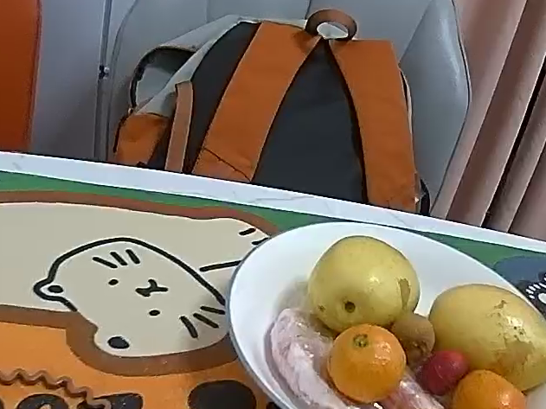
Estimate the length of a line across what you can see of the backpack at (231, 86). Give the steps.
True size ≈ 34.7 cm
Opposite edges: (136, 71), (409, 116)
Size in the image = √((409 − 136)² + (116 − 71)²) = 277 px
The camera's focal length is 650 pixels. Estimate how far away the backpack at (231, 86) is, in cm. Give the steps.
Depth = focal length × true size ÷ size in the image = 650 × 34.7 ÷ 277 = 81.4 cm
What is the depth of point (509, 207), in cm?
181.9
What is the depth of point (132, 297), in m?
0.397
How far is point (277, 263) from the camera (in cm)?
40.0
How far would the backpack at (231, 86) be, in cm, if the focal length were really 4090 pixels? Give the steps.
Depth = focal length × true size ÷ size in the image = 4090 × 34.7 ÷ 277 = 512.4 cm
